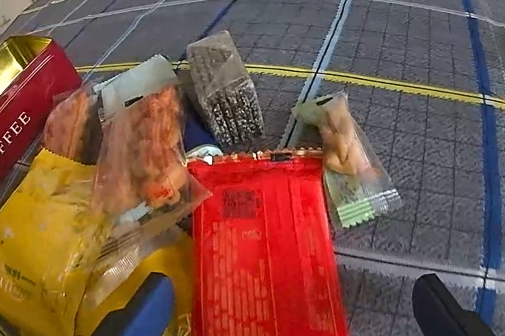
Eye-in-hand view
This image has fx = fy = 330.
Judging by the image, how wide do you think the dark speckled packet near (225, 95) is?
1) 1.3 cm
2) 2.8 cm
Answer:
2
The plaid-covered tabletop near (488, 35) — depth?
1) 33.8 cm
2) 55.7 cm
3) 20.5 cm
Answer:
3
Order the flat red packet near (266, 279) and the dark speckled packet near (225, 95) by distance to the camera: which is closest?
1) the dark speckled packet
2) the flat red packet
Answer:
2
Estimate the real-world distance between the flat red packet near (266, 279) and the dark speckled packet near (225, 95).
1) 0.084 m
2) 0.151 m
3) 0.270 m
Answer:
1
